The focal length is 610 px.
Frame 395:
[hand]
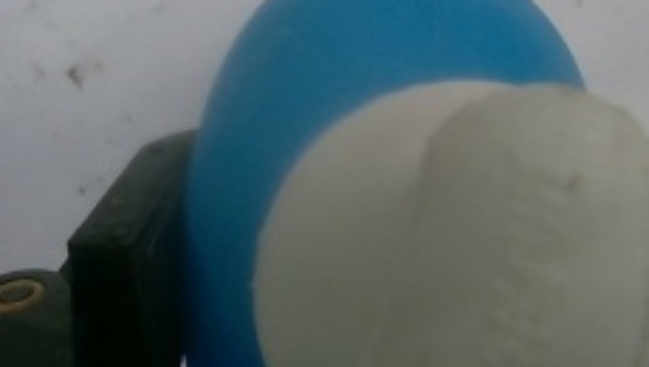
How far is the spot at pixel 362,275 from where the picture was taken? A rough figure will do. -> ~0.06 meters.
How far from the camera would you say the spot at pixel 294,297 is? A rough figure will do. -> ~0.06 meters.
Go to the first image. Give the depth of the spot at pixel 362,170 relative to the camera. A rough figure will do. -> ~0.06 meters.
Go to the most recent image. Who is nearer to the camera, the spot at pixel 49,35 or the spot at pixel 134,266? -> The spot at pixel 134,266.
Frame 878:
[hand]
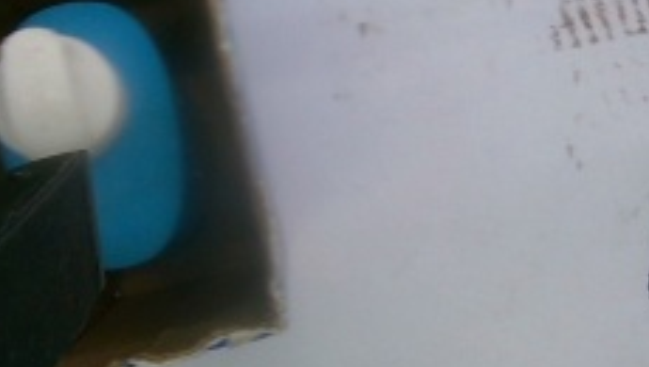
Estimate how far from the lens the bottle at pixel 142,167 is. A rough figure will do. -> ~0.18 meters.
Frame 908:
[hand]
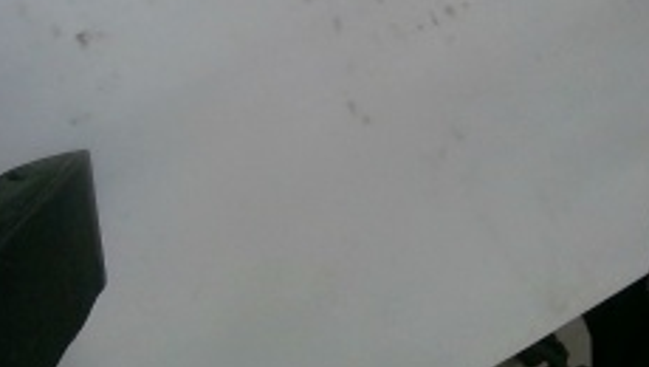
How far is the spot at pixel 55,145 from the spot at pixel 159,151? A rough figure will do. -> ~0.05 meters.
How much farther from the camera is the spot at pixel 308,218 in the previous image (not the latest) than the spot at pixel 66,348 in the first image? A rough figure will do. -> 0.29 meters.
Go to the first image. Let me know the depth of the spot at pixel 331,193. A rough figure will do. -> ~0.06 meters.
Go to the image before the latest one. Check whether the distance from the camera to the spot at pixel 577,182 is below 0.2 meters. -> No.
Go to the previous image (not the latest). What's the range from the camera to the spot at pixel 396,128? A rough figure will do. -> ~0.36 meters.
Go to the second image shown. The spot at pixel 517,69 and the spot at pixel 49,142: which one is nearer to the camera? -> The spot at pixel 49,142.
